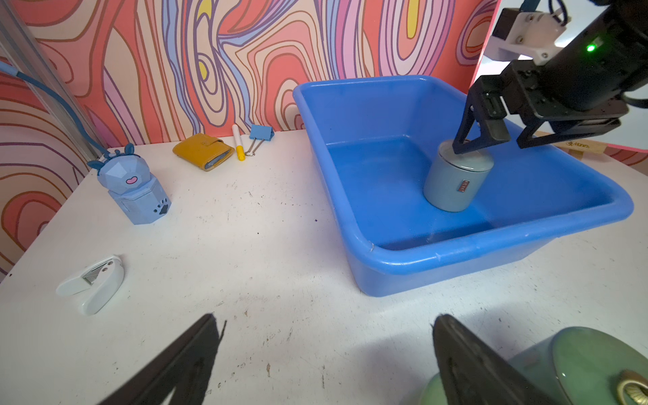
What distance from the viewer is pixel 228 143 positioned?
525 millimetres

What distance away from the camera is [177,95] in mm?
500

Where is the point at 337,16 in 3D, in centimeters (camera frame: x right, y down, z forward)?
(2.6, -36.6, 48.4)

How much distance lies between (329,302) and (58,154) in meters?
0.59

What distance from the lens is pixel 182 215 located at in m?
0.37

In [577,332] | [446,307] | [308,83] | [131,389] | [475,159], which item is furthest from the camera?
[308,83]

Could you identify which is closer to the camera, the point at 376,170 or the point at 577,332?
the point at 577,332

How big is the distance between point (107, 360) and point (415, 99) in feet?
2.03

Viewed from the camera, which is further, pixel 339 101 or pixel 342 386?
pixel 339 101

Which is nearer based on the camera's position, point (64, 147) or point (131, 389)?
point (131, 389)

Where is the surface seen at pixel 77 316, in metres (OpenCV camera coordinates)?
(-0.287, 0.128, 0.262)

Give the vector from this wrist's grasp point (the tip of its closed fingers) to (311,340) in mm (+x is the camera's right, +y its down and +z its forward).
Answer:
(-16, 95, 154)

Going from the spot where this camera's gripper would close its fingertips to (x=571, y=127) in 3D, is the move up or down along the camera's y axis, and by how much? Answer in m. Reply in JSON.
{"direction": "up", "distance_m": 0.113}

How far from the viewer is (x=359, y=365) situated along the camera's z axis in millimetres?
234

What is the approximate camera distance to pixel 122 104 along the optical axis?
19.09 inches

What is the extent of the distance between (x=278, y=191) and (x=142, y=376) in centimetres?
35.8

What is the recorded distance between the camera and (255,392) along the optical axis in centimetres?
21.7

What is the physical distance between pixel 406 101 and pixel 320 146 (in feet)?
1.03

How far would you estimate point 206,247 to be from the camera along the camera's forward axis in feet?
1.08

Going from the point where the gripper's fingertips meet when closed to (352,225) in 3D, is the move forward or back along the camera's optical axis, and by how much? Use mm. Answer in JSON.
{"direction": "forward", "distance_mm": 101}

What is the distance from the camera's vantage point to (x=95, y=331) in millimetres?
251

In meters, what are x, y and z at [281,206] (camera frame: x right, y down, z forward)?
(-0.075, 0.012, 0.387)

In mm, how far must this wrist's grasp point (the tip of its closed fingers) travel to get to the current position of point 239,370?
196

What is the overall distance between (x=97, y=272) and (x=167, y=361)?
32.0cm

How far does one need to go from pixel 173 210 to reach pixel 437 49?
2.229 feet

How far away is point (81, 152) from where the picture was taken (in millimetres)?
493

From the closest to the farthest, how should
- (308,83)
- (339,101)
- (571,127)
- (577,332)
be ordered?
(577,332), (571,127), (308,83), (339,101)
